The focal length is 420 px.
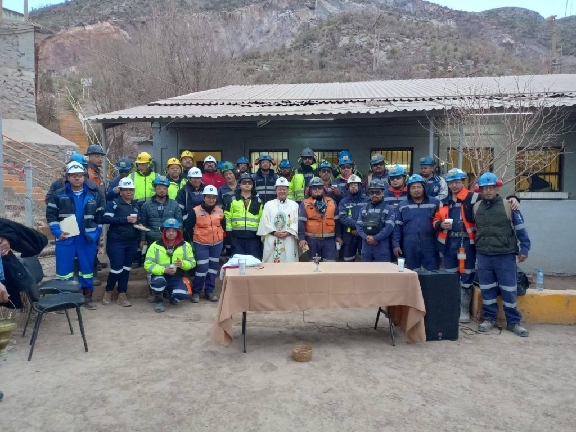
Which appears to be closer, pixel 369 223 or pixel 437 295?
pixel 437 295

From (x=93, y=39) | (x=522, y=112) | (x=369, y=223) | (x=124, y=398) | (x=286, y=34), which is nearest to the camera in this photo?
(x=124, y=398)

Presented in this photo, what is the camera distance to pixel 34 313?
19.7 feet

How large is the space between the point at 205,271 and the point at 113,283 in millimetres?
1469

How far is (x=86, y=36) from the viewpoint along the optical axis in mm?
42188

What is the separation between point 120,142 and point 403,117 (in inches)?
624

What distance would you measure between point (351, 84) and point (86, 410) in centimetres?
1280

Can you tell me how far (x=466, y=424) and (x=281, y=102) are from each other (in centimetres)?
791

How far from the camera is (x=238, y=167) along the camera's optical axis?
27.2 feet

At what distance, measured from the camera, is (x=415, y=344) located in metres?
5.10

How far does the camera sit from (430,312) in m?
5.15

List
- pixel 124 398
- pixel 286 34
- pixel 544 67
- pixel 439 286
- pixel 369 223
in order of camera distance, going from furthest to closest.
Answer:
pixel 286 34 → pixel 544 67 → pixel 369 223 → pixel 439 286 → pixel 124 398

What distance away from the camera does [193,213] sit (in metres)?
6.77

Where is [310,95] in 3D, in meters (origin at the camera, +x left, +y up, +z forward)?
(-0.59, 3.08, 10.77)

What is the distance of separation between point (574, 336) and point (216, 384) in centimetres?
457

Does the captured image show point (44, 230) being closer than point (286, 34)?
Yes

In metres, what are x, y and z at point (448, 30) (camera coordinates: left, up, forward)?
(-17.43, 20.18, 45.53)

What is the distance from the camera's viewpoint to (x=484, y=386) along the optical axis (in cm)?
403

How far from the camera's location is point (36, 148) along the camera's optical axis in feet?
48.1

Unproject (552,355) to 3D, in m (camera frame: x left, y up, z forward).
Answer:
(-3.01, -1.59, 4.78)

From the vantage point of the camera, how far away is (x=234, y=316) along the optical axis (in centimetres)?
616

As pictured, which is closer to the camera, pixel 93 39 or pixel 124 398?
pixel 124 398

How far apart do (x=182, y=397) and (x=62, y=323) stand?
116 inches
